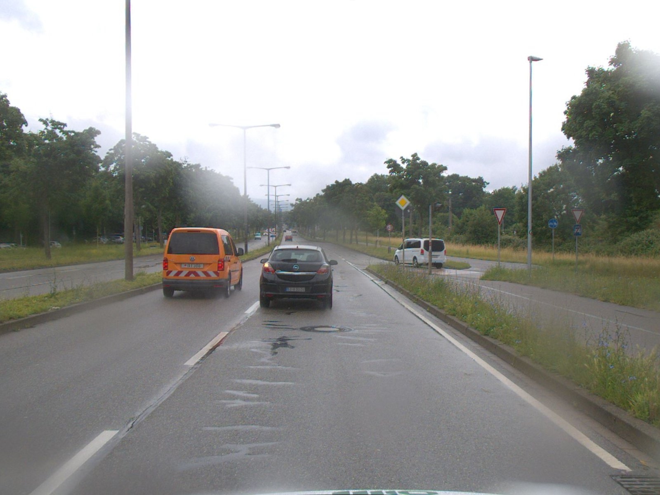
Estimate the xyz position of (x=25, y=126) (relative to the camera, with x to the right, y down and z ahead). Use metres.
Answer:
(-16.19, -6.17, 35.95)

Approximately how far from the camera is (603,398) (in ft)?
20.1

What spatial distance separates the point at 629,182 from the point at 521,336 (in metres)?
29.6

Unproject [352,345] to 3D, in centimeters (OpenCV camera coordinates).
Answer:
(34, 140, 1002)

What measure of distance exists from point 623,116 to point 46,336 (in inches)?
1078

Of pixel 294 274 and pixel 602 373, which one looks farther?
pixel 294 274

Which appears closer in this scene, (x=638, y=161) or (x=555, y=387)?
(x=555, y=387)

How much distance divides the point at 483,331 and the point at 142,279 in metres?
14.2

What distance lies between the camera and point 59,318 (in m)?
12.8

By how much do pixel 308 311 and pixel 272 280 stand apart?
1.03m

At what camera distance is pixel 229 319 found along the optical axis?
13.2 metres

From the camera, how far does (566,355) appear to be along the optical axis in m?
7.63

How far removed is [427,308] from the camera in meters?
15.8

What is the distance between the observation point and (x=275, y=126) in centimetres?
5327

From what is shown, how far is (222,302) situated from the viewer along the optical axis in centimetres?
1660

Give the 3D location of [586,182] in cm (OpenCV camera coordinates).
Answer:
(1344, -323, 3450)

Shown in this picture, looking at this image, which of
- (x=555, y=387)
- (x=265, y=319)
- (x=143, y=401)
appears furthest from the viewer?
(x=265, y=319)

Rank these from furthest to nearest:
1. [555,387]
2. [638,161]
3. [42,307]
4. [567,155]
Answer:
1. [567,155]
2. [638,161]
3. [42,307]
4. [555,387]

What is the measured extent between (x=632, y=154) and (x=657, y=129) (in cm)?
187

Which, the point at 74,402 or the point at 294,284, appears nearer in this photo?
the point at 74,402

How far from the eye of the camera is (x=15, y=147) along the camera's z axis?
123 ft

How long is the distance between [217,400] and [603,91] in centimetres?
2983

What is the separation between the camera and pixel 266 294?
14.4 m
